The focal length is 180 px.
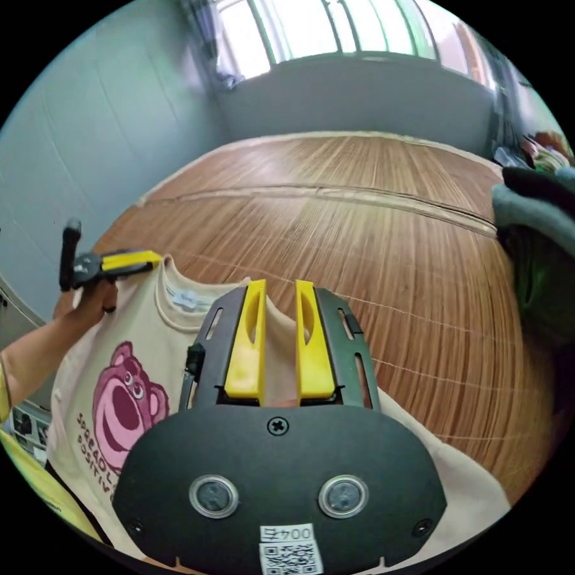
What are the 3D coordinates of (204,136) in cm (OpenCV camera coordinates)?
(-74.3, -138.0, 117.2)

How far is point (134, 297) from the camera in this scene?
24.5 centimetres

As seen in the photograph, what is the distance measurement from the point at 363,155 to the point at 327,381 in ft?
1.833

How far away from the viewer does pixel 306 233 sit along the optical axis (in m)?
0.243

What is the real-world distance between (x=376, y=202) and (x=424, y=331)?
0.701 feet

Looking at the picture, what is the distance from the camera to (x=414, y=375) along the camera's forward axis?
12.0cm

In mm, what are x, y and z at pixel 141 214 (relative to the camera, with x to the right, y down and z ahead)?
(-576, -293, 534)

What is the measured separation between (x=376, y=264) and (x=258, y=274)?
14.1 centimetres

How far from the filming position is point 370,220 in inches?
9.12

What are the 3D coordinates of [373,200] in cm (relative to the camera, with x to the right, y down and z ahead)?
(14.2, -14.4, 25.7)

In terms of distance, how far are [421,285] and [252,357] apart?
188mm

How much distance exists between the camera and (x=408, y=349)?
0.134m

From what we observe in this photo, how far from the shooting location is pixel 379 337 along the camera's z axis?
14.7 centimetres

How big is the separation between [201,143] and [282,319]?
6.054 ft

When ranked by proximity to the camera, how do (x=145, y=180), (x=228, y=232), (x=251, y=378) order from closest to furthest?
1. (x=251, y=378)
2. (x=228, y=232)
3. (x=145, y=180)

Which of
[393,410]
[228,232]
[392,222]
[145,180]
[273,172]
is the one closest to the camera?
[393,410]

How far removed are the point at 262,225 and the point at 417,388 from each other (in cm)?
28.8

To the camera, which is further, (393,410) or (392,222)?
(392,222)

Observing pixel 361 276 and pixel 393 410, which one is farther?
pixel 361 276

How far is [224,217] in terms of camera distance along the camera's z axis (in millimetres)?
321

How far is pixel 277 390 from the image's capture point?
0.137 metres

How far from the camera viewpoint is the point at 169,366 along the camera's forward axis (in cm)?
16.6

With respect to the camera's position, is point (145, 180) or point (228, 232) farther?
point (145, 180)
